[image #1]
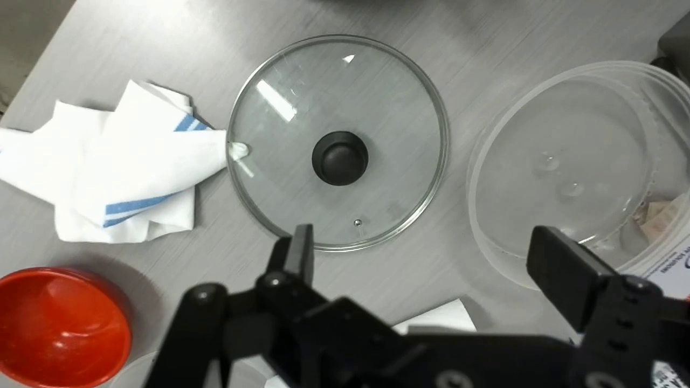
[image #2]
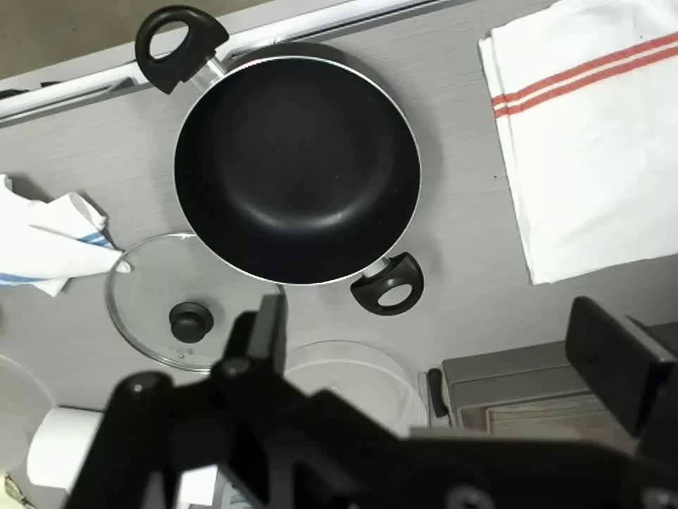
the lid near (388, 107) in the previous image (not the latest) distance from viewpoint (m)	0.432
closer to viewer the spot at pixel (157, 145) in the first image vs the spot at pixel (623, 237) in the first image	spot at pixel (157, 145) in the first image
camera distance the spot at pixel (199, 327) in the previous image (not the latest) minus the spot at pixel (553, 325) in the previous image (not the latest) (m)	-0.456
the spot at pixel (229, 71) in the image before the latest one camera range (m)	0.411
